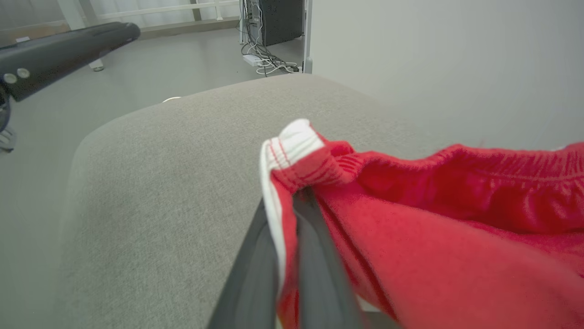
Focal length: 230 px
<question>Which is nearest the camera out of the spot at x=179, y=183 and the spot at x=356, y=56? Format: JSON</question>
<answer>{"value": "spot at x=179, y=183"}</answer>
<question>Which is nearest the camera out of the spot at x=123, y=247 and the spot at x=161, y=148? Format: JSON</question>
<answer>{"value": "spot at x=123, y=247"}</answer>
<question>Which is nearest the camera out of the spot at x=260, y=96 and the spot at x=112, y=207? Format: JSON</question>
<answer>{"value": "spot at x=112, y=207"}</answer>
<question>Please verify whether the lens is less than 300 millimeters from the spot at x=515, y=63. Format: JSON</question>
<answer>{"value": false}</answer>
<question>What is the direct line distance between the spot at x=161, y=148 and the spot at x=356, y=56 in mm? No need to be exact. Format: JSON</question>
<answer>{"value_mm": 692}</answer>
